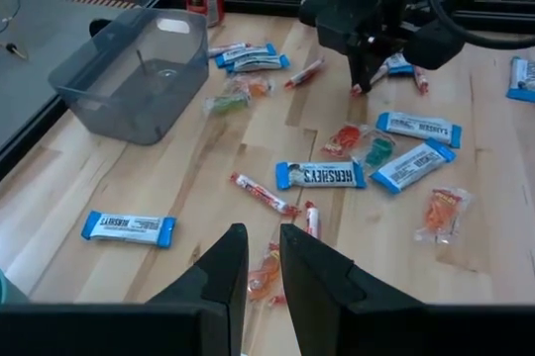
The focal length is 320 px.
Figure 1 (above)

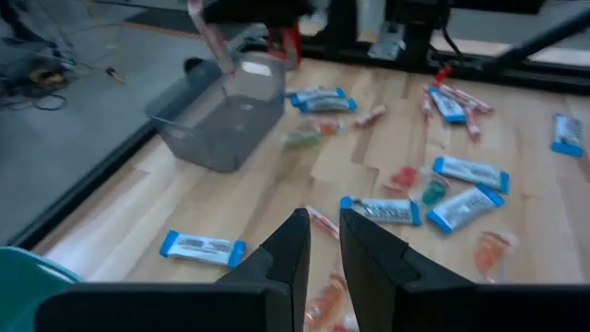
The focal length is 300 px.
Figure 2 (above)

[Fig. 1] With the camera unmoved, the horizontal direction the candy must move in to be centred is right.
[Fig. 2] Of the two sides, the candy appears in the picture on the right.
